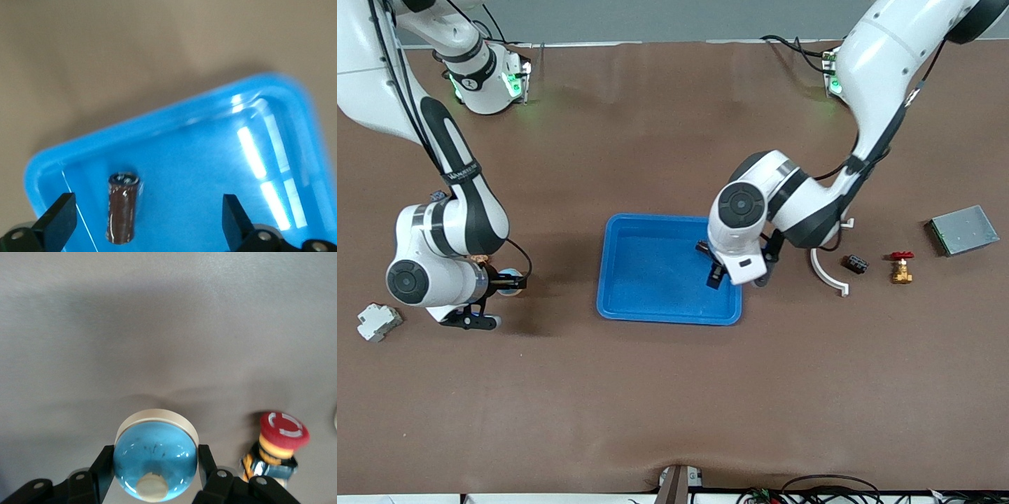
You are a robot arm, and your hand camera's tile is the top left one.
Prompt: how long the brown electrolytic capacitor at column 123, row 206 in real life
Response: 0.067 m

Prompt: What's the actual width across the brown electrolytic capacitor at column 123, row 206?
Response: 0.025 m

